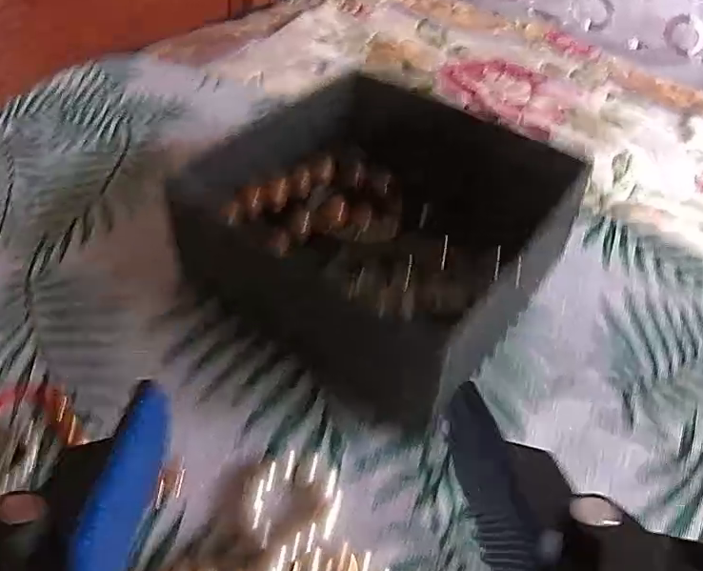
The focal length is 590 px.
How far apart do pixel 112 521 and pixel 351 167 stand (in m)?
0.223

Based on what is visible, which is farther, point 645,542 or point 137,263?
point 137,263

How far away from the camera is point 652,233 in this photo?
0.293 m

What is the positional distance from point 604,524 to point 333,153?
0.801 ft

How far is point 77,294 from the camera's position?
0.249 meters

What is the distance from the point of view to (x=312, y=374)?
0.222 metres

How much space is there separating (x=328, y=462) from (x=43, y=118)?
32.0 centimetres

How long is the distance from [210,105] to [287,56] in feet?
2.272

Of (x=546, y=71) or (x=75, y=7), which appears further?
(x=546, y=71)

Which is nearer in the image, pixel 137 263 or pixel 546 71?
pixel 137 263

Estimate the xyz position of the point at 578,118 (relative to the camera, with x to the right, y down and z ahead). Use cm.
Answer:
(42.0, -29.8, 98.7)

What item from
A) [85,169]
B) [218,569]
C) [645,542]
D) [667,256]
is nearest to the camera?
[645,542]

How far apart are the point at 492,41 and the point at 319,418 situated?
119.1cm

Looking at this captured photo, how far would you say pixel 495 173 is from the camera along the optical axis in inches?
10.30

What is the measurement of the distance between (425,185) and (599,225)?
0.100m

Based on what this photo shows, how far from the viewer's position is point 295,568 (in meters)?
0.161

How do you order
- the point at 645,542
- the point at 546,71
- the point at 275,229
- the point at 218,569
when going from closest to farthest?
the point at 645,542 → the point at 218,569 → the point at 275,229 → the point at 546,71

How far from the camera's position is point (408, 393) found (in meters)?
0.186

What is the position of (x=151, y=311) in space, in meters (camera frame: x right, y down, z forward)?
(-0.086, 0.012, 0.244)

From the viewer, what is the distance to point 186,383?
219 millimetres

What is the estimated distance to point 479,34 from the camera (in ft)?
3.985

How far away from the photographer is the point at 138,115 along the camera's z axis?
1.195 ft

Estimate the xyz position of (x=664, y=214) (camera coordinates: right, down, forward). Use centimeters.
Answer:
(47.2, -10.0, 78.8)
